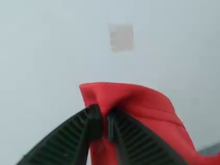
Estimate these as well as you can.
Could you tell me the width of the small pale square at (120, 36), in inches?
The small pale square at (120, 36) is roughly 2.4 inches across.
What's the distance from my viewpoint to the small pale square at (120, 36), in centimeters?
The camera sees the small pale square at (120, 36) at a depth of 58.3 centimeters.
